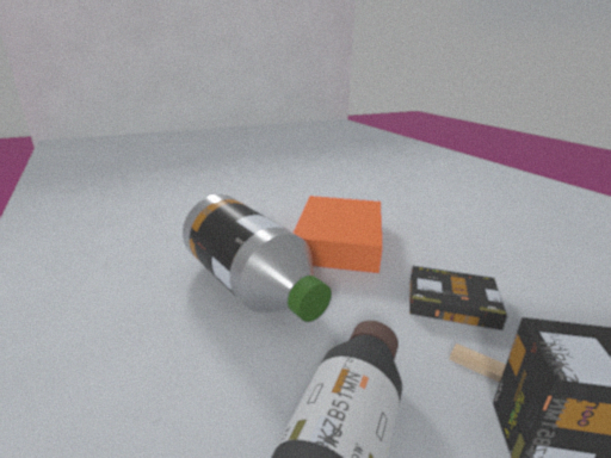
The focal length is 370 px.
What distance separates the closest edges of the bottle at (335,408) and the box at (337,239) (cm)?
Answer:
11
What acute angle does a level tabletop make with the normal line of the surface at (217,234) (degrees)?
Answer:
43
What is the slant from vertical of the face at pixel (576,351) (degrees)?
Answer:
90
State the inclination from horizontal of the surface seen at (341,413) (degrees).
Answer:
5
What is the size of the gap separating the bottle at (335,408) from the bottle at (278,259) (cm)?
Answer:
3
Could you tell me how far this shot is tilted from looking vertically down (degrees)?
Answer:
64
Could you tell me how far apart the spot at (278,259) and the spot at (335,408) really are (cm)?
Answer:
12
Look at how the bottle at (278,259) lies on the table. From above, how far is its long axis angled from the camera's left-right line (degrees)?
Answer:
51
